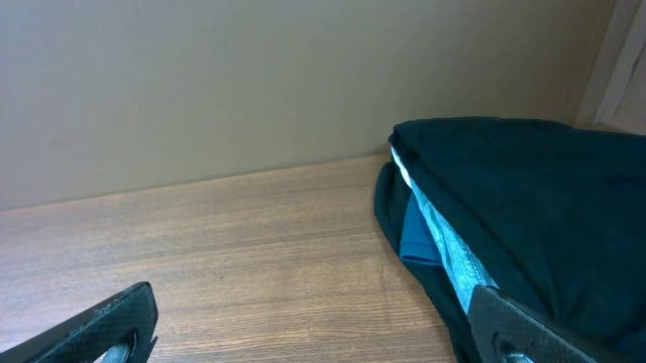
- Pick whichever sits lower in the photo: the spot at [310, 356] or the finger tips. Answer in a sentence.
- The spot at [310, 356] is lower in the photo.
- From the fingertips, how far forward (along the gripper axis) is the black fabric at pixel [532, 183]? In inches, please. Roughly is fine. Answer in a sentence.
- In the gripper's forward direction, the gap from the tips to the black fabric at pixel [532, 183] measures 9in.
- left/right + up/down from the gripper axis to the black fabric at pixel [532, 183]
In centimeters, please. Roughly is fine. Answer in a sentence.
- The in-plane displacement from the gripper axis to the black fabric at pixel [532, 183] amounts to 22cm to the right and 7cm down.
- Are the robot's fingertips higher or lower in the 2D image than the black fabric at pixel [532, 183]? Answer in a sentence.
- In the 2D image, the robot's fingertips appear lower than the black fabric at pixel [532, 183].
